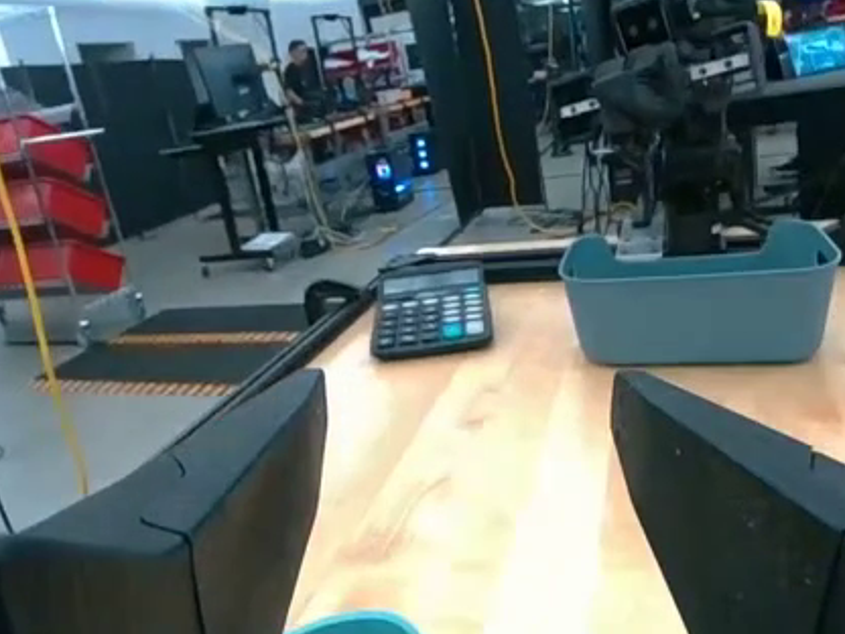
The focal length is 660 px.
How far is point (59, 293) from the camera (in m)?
3.927
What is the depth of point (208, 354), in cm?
333.3
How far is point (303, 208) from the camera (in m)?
5.677
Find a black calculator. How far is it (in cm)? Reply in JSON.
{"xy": [433, 303], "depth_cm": 68.1}
